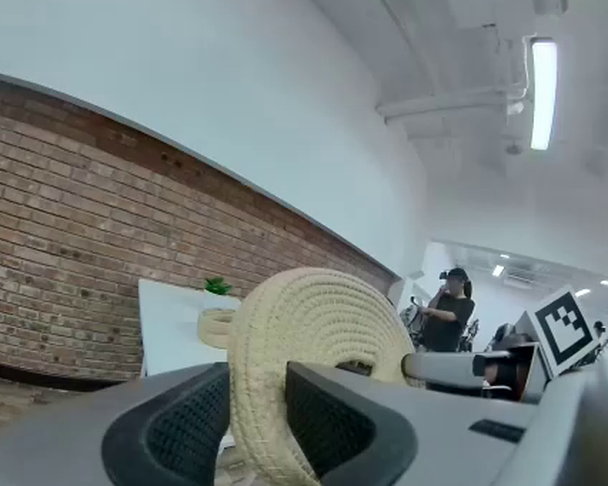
Seen from the camera, the point at (361, 138) lies at a depth of 185 cm.
The point at (154, 295) and the point at (284, 228) are 98 cm apart.
As the crow flies, the point at (227, 57) to the point at (204, 176) is 67 cm.
The depth at the point at (154, 295) is 76 cm.
The z-distance from the camera to the point at (434, 278) is 353 cm.
